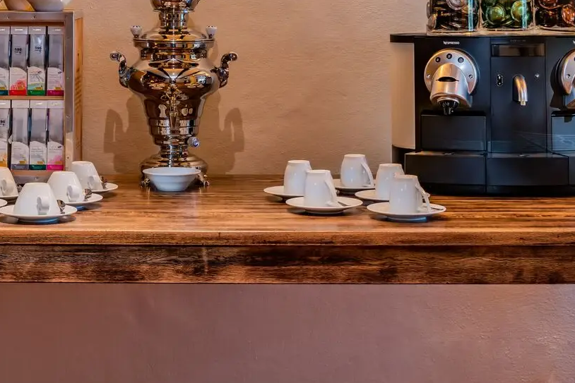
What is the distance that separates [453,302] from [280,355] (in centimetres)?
43

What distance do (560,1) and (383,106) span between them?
1.64 ft

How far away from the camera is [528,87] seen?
7.57 feet

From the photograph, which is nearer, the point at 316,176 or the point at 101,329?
the point at 316,176

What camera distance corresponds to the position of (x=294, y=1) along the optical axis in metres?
2.67

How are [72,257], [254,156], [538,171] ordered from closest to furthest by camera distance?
[72,257]
[538,171]
[254,156]

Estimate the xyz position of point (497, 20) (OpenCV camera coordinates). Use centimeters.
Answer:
(43, -36, 241)

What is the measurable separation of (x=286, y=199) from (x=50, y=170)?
50 centimetres

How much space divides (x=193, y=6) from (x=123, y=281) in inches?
31.4

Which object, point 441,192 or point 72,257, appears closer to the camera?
point 72,257

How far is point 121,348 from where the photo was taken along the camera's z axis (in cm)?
272

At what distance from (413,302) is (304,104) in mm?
540

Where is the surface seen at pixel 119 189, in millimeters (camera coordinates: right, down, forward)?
(-357, -4, 2418)

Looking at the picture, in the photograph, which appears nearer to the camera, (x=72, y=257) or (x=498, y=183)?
(x=72, y=257)

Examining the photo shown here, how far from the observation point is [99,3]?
2630 mm

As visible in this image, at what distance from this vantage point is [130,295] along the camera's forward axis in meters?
2.72

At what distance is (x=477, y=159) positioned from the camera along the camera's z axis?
231 cm

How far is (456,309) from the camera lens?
2789 millimetres

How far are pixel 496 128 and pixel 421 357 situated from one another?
0.71 m

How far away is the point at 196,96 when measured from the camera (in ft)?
8.02

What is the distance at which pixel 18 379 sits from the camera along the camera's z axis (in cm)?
271

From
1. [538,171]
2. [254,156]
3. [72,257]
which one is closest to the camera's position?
[72,257]

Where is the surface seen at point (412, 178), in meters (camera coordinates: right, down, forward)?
(0.22, -0.02, 2.08)
